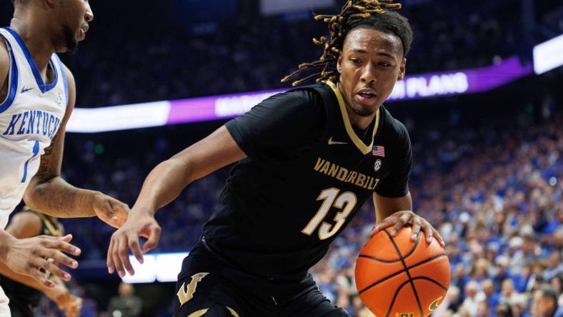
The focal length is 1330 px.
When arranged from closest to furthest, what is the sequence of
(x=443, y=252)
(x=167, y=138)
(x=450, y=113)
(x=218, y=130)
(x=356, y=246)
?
1. (x=218, y=130)
2. (x=443, y=252)
3. (x=356, y=246)
4. (x=450, y=113)
5. (x=167, y=138)

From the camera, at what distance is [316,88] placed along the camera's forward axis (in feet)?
18.9

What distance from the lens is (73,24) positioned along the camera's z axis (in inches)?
228

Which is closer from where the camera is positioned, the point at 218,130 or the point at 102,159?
the point at 218,130

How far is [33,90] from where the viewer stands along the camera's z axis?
5.72 m

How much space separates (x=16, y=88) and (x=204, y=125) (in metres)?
37.3

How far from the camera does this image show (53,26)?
5770 mm

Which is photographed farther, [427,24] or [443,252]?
[427,24]

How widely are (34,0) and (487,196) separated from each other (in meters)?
21.0

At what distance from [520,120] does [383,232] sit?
1187 inches

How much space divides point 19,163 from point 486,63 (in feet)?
94.8

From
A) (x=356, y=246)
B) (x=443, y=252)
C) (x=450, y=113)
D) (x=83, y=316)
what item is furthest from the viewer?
(x=450, y=113)

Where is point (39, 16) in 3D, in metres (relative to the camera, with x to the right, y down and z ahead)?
(-1.04, -0.61, 5.74)

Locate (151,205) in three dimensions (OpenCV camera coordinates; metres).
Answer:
(-0.43, 0.16, 4.42)

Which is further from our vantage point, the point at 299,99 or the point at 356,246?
the point at 356,246

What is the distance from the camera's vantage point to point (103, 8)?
49406 millimetres

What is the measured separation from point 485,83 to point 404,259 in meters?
27.5

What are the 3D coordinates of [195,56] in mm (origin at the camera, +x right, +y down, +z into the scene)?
(-2932, -3467, 45344)

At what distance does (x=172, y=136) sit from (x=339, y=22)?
133 feet

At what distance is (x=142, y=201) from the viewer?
444 cm

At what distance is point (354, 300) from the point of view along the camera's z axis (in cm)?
1944

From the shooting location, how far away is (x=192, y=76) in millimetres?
43250

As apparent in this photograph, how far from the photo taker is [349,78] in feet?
19.5
